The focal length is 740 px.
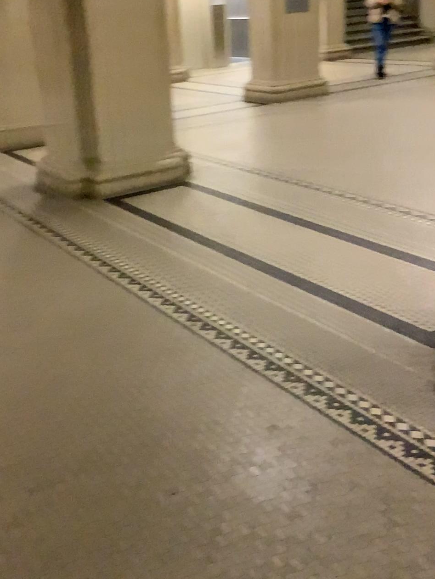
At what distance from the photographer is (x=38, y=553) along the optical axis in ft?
7.12

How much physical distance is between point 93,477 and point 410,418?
1.14m

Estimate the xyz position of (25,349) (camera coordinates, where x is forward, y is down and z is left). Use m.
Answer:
(3.37, 0.28, 0.88)

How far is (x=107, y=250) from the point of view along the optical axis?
4.59 meters

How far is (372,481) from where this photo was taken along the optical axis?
2.42 m

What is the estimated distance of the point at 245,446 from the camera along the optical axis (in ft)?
8.60

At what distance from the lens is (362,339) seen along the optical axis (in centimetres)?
333

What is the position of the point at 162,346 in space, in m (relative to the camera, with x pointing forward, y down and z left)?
(3.36, 0.26, 0.25)

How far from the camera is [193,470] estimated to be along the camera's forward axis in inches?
98.6

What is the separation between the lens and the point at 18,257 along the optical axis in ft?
14.9

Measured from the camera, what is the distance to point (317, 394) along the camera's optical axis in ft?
9.56

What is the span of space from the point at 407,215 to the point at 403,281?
1.06 meters

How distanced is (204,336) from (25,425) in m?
0.97

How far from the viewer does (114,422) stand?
9.15ft

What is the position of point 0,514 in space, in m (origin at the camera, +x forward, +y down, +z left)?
(2.33, 0.70, 0.67)
